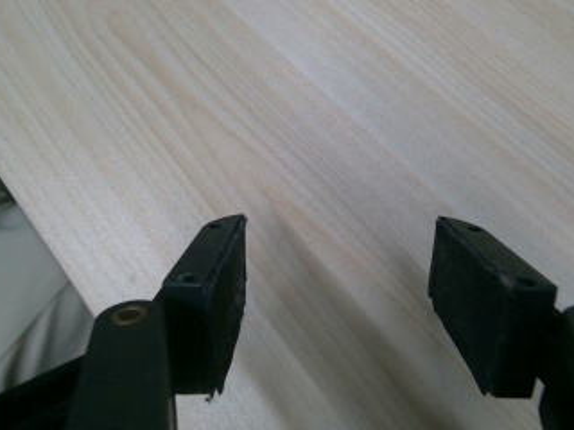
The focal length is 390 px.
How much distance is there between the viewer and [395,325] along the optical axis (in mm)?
118

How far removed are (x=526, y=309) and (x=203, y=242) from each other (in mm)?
62

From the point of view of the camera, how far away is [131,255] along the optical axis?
0.134m

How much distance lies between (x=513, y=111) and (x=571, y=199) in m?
0.034

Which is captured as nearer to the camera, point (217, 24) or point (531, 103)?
point (531, 103)

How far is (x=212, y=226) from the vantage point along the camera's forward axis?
0.302 ft

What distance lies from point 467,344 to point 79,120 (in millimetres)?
150

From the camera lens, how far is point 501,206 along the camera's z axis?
4.84 inches

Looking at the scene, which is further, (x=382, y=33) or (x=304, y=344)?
(x=382, y=33)

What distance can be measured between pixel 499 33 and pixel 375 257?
0.304 feet

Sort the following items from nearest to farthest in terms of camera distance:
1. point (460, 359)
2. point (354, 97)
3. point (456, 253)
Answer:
1. point (456, 253)
2. point (460, 359)
3. point (354, 97)

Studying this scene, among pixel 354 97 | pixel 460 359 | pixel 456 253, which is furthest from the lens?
pixel 354 97

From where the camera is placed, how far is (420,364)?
115 mm

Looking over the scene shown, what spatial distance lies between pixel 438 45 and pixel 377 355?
10.9cm

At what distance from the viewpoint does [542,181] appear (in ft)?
0.404

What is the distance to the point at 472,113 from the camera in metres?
0.131

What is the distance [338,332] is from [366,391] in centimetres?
1.9

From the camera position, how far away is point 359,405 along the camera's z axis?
4.51 inches

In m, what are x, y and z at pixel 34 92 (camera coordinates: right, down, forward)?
(-0.099, -0.048, 0.156)

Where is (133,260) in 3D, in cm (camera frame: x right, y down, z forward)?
(-5.2, 1.6, 13.4)

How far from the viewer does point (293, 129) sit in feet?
0.451

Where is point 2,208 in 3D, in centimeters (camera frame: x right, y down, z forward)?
(-18.0, -0.4, 25.2)

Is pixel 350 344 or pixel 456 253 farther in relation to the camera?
pixel 350 344
